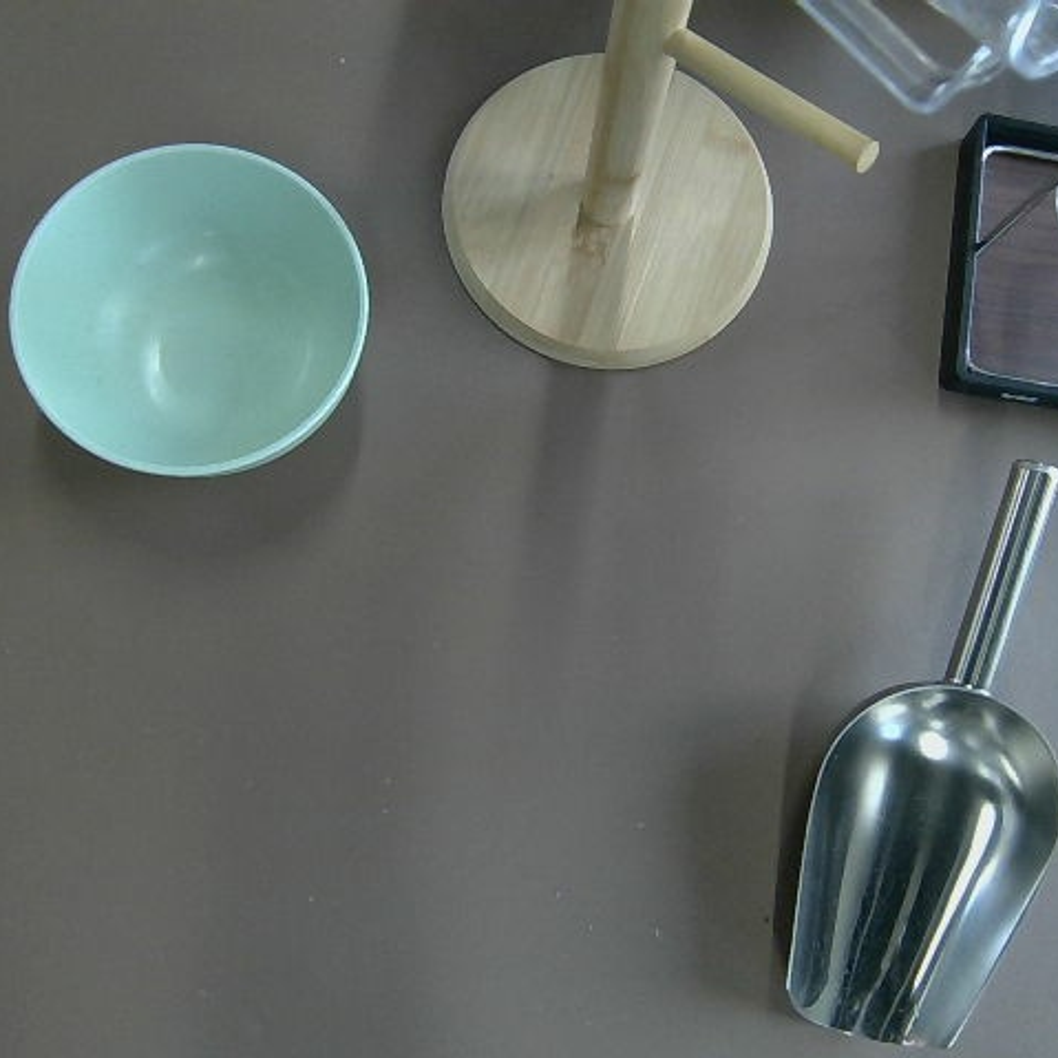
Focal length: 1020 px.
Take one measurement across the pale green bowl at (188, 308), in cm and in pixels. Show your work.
True span ≈ 13.5 cm
Edges: (9, 310), (369, 310)
Apparent span = 369 − 9 = 360 px
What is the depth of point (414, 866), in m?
0.413
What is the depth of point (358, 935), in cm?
40.6
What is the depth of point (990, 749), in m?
0.403
